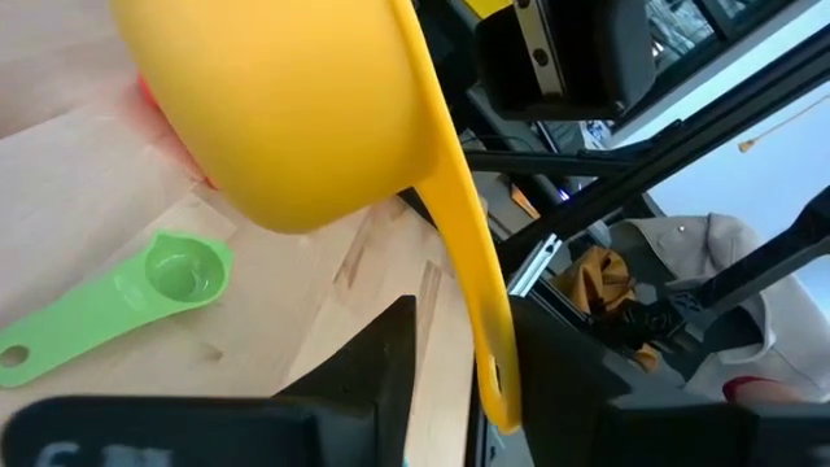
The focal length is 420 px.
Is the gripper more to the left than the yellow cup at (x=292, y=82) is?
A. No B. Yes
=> A.
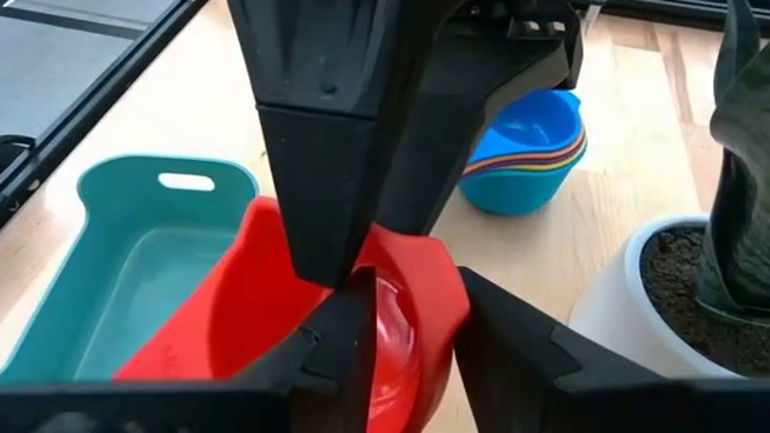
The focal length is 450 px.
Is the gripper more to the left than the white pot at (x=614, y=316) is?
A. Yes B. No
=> A.
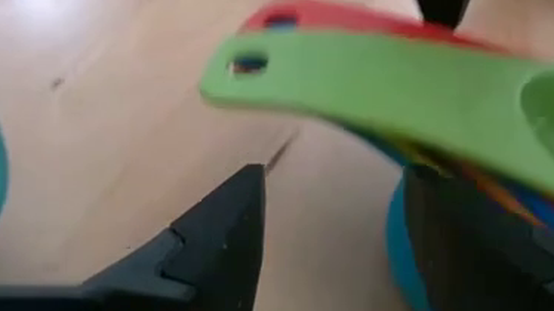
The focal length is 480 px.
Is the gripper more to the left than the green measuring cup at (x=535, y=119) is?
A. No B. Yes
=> B.
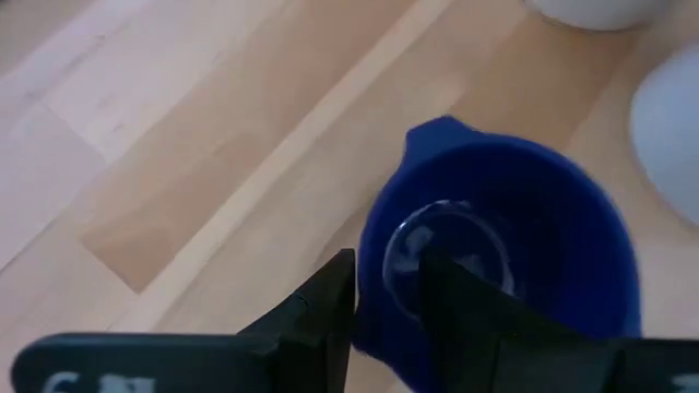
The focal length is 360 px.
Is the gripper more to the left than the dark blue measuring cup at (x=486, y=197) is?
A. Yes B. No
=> A.
